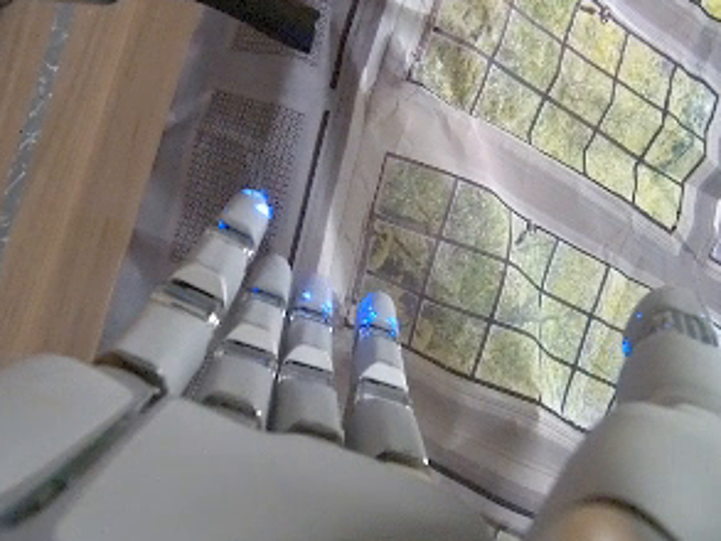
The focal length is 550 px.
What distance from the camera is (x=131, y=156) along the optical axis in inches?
18.35

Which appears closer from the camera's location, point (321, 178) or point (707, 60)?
point (321, 178)

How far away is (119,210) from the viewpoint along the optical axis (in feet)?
1.54

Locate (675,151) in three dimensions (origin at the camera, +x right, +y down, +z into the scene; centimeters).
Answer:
(34.8, -12.0, 60.6)

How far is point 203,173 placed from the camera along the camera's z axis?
53.8 cm

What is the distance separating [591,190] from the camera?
56.9 cm

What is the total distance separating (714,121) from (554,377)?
330 millimetres

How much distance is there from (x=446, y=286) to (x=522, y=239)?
9.5cm

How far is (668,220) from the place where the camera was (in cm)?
60.9

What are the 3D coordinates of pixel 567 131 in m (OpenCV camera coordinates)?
(0.212, -0.130, 0.566)

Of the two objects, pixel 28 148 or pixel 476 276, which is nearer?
pixel 28 148

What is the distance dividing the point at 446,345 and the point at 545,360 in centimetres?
10.4

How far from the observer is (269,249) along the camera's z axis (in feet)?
1.74

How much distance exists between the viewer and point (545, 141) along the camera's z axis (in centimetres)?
55.8

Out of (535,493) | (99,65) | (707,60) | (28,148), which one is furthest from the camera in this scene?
(707,60)

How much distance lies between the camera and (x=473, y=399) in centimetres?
52.1

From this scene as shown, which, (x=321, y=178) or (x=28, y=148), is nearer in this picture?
(x=28, y=148)

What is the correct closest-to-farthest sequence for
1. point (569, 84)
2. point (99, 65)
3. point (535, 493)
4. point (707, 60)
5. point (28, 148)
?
point (28, 148) → point (99, 65) → point (535, 493) → point (569, 84) → point (707, 60)

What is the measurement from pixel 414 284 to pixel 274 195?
15.5cm

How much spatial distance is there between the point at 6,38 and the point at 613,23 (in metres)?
0.56

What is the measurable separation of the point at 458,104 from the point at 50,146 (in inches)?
13.95

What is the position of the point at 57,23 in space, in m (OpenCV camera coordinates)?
(-0.150, -0.113, 0.282)

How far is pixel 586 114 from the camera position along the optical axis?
1.866 feet
